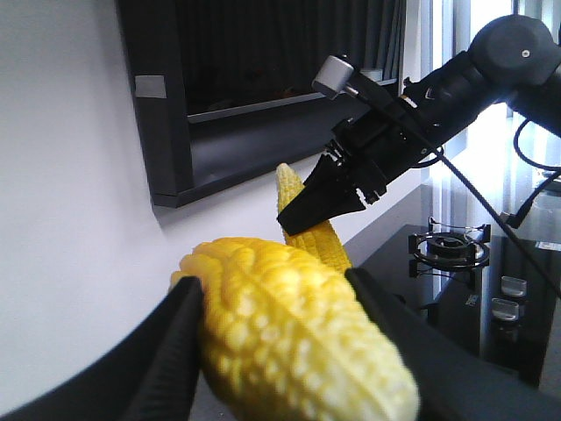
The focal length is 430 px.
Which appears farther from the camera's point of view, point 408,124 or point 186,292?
point 408,124

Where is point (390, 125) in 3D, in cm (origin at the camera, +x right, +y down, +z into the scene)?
(10.3, -5.9, 36.4)

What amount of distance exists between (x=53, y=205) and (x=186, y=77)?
24.6 cm

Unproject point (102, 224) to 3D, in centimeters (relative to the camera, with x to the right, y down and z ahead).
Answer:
(-23.1, 4.0, 60.3)

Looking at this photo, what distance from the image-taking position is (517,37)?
0.346 m

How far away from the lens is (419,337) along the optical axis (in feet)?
0.241

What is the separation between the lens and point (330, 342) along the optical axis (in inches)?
2.77

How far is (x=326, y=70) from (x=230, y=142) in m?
0.356

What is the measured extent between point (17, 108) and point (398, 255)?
844mm

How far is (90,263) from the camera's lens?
59.6 centimetres

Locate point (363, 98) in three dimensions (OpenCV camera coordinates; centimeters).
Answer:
(8.2, -8.4, 37.4)

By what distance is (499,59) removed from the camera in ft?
1.144

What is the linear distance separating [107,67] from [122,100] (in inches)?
1.86

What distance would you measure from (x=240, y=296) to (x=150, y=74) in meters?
0.551

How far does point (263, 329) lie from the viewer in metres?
0.079

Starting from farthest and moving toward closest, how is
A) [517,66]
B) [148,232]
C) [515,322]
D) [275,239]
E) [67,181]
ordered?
[275,239]
[515,322]
[148,232]
[67,181]
[517,66]

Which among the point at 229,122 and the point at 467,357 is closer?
the point at 467,357

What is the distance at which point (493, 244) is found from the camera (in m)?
1.053

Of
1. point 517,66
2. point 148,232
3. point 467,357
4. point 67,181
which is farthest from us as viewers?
point 148,232

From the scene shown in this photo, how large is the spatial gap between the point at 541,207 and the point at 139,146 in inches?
46.19

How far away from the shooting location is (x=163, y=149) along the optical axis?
0.611m

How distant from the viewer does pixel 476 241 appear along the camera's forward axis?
1.034 m

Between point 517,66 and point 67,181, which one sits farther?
point 67,181
